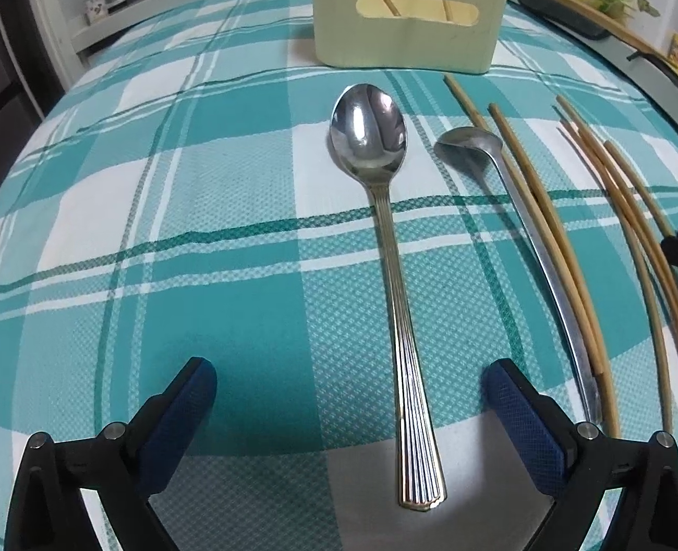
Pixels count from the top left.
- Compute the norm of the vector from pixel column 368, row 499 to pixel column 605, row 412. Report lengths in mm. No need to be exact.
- Close to 101 mm.
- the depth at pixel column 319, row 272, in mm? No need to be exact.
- 129 mm or so.
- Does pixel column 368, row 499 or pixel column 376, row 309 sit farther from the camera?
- Pixel column 376, row 309, I'd say.
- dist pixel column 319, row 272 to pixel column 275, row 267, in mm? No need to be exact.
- Approximately 18 mm.
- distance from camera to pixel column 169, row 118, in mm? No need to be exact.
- Pixel column 169, row 118 sits about 198 mm away.
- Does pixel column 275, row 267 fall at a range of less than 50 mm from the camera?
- No.
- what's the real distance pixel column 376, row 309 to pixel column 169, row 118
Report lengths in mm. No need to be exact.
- Around 209 mm.
